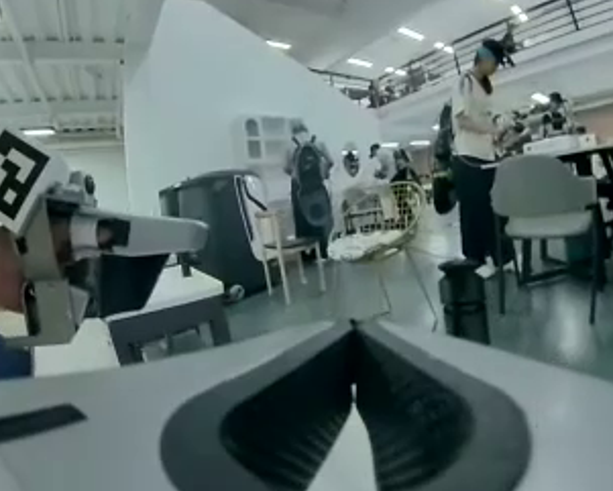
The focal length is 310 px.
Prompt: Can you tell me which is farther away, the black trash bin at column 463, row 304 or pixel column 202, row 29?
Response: Pixel column 202, row 29 is the farther one.

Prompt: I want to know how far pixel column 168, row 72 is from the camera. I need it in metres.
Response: About 3.043 metres from the camera.

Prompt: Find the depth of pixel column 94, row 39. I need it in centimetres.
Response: I'd say 239.1 centimetres.

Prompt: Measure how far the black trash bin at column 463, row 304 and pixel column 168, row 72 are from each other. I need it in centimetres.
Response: Best guess: 381.9 centimetres.

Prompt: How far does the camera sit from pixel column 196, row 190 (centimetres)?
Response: It's 245.6 centimetres away.

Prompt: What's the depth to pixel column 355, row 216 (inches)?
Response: Close to 157.8 inches.

